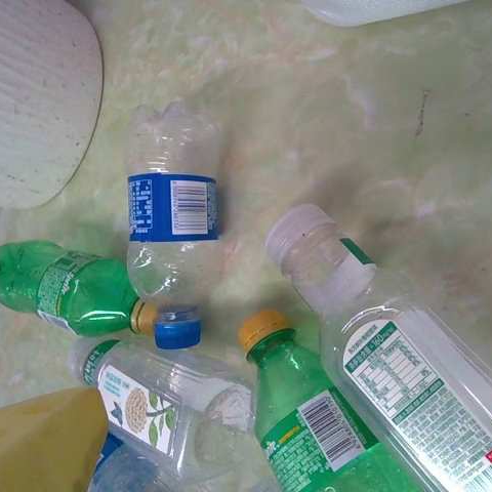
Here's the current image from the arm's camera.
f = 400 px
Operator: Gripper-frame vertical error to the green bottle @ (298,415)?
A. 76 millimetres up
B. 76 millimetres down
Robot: B.
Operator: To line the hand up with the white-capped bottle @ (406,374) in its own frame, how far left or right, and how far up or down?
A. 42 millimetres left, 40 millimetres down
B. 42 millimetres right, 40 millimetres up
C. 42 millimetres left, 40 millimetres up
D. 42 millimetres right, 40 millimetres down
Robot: D.
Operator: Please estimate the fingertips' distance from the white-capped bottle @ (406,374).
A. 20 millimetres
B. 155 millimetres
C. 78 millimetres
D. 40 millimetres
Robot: C.
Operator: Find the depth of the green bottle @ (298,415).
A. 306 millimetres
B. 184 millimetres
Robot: B.
